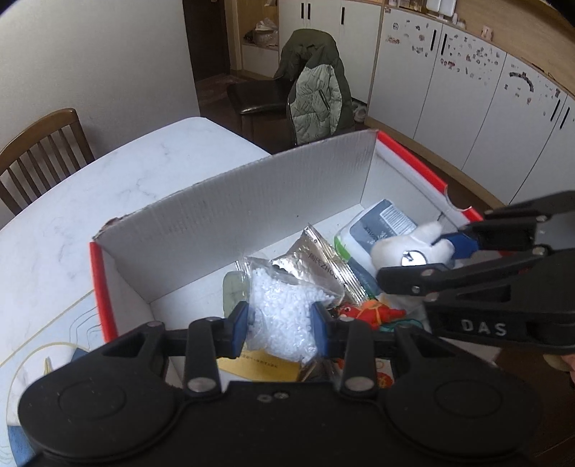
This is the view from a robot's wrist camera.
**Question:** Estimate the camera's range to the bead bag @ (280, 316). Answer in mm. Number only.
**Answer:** 157

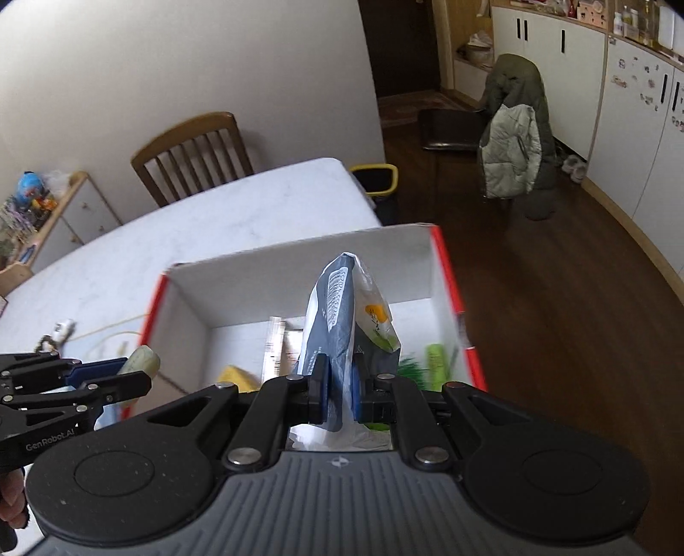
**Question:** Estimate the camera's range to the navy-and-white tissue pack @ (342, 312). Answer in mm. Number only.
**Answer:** 137

